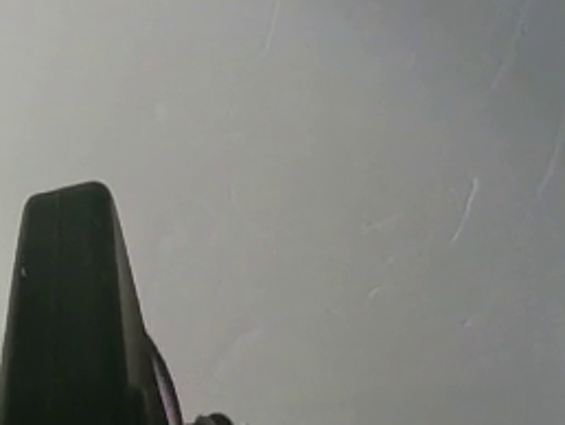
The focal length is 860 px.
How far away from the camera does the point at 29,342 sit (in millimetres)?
88

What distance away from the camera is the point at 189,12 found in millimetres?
748

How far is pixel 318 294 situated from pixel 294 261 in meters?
0.036

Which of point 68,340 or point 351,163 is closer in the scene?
point 68,340

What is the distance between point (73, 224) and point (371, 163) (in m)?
0.655

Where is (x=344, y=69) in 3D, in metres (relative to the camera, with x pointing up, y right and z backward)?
(0.117, 0.049, -0.751)

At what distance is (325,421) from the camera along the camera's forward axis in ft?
2.540

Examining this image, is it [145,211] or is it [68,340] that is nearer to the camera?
[68,340]

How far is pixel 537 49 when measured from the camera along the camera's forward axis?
29.50 inches

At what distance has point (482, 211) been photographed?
75.9 cm

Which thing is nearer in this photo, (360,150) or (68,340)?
(68,340)

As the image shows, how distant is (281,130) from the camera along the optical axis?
75.5 cm

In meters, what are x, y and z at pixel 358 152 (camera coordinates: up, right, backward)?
(0.049, 0.061, -0.756)

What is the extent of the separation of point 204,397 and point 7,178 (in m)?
0.268

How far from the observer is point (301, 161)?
757mm

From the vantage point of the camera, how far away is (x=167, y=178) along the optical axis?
2.489 feet

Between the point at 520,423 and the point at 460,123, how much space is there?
0.264 metres

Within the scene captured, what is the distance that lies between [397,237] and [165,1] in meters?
0.281

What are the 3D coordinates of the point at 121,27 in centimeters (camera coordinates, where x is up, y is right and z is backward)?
(15.8, -13.9, -74.9)

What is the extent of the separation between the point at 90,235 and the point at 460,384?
2.302 ft

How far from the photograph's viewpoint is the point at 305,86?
0.753m
